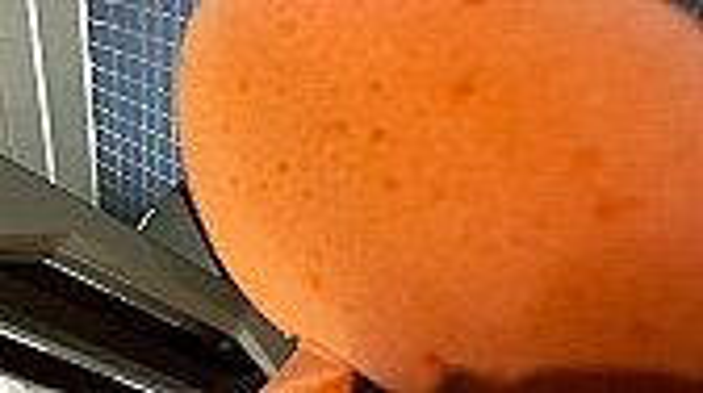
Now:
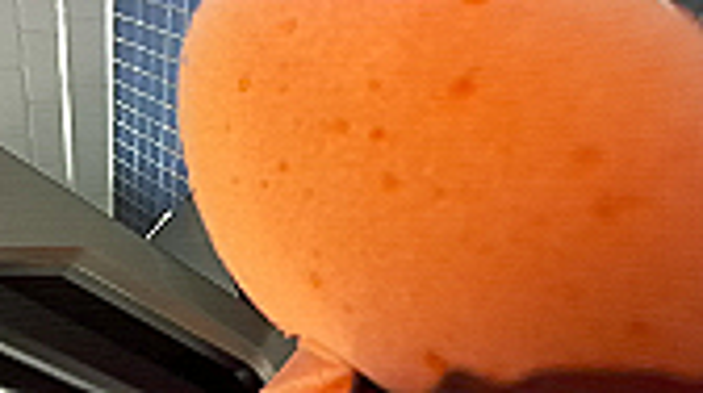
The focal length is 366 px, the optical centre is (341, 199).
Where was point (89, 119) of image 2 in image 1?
[69, 125]
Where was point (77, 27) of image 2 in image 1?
[51, 33]
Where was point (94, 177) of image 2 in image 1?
[77, 182]
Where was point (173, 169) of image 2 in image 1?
[156, 170]
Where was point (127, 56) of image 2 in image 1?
[102, 60]
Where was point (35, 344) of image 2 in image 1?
[31, 321]
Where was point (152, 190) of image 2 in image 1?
[138, 194]
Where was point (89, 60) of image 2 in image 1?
[66, 66]
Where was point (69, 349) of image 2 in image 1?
[62, 324]
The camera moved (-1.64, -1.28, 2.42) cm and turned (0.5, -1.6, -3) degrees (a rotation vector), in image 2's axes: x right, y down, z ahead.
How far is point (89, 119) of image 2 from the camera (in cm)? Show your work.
In image 1: (69, 125)
Lens distortion: small
Without the rotation = (69, 125) rotated by (-0.5, 1.6, 3) degrees = (89, 116)
Shift in y = 116 − 119 = -3 px, too small to triangulate
Depth by eye ≈ 90.9 cm
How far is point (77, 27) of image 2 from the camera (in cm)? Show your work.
In image 1: (51, 33)
Lens distortion: small
Without the rotation = (51, 33) rotated by (-0.5, 1.6, 3) degrees = (77, 26)
Shift in y = 26 − 27 = -1 px, too small to triangulate
Depth by eye ≈ 81.1 cm
